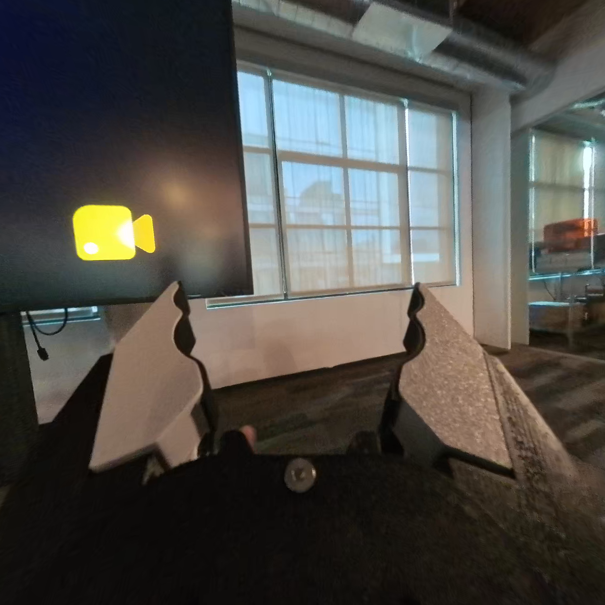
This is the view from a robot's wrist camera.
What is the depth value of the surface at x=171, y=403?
67 mm.

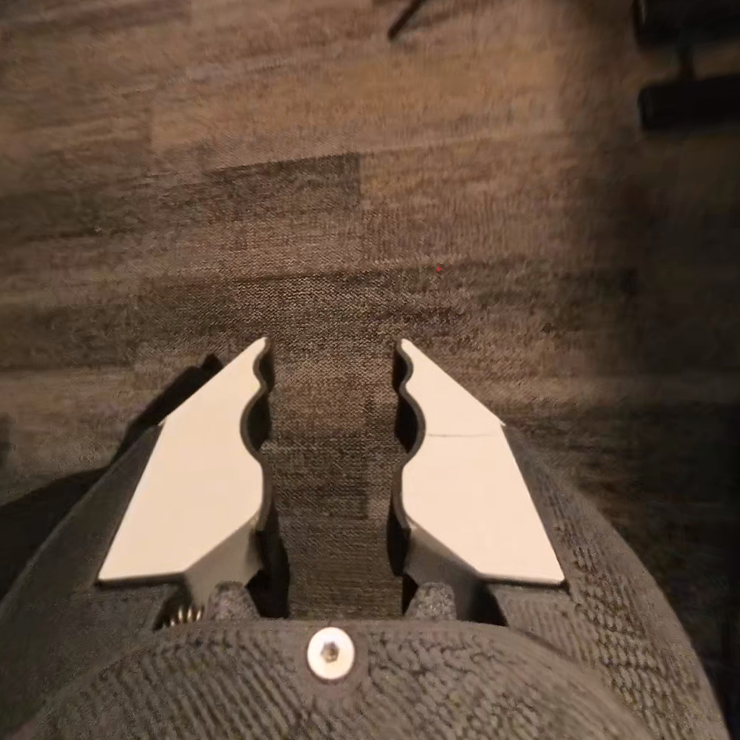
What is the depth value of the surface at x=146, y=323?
833 mm.

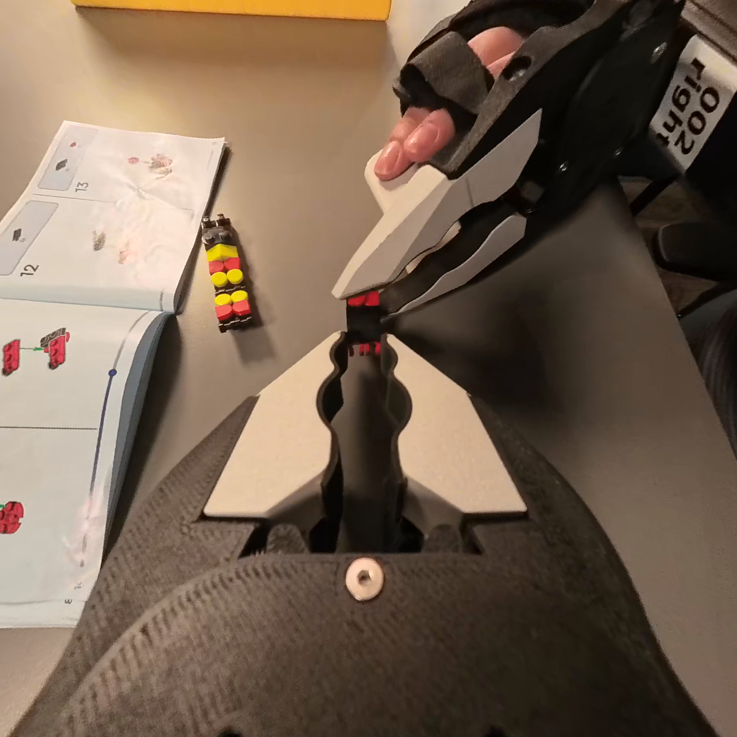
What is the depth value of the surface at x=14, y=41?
230 mm.

